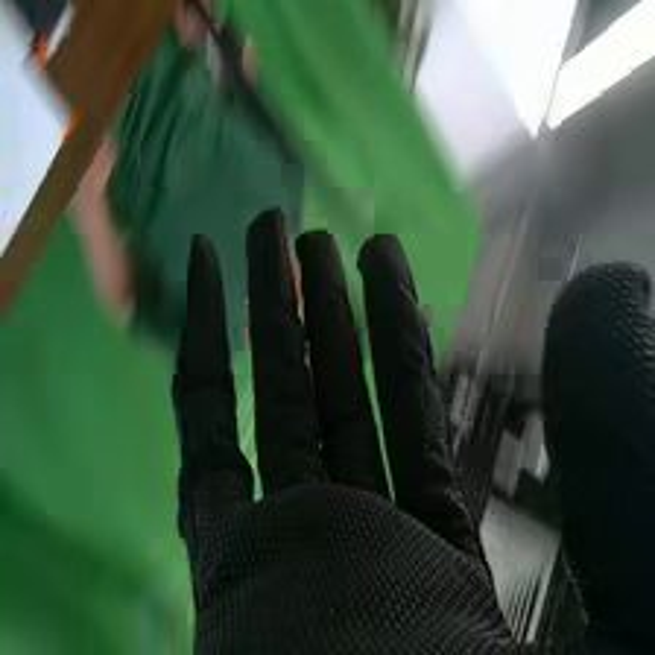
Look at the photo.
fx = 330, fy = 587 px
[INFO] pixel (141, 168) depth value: 30.0 in.
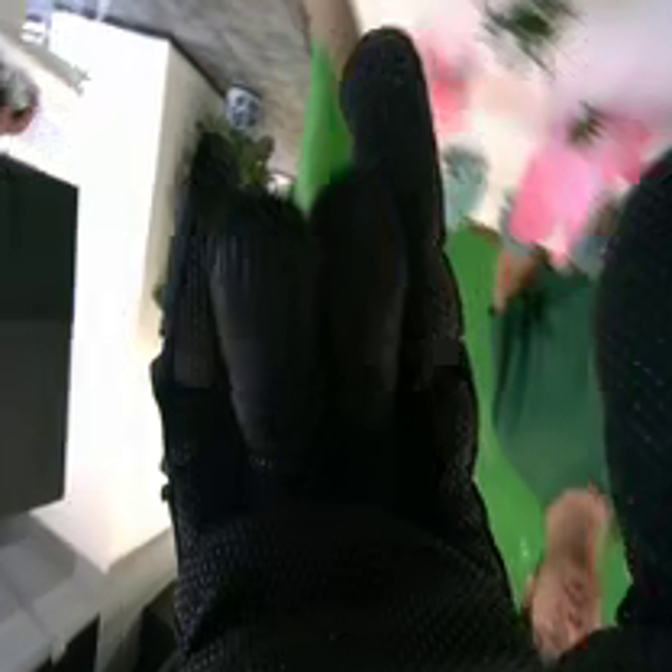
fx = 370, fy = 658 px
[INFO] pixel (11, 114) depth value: 26.3 in.
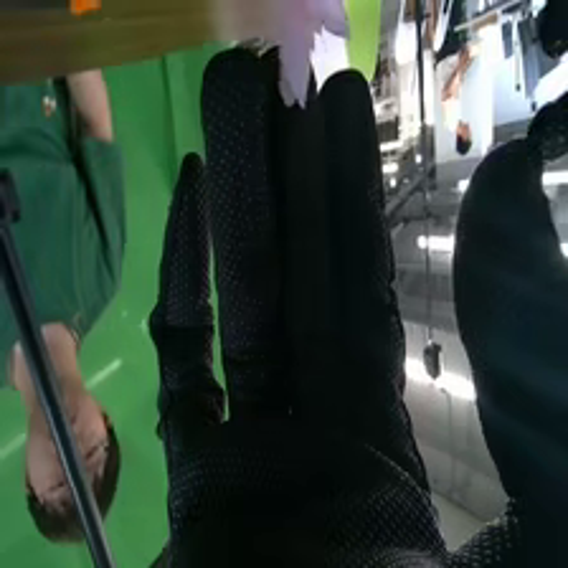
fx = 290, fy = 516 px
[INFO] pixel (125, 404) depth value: 45.6 in.
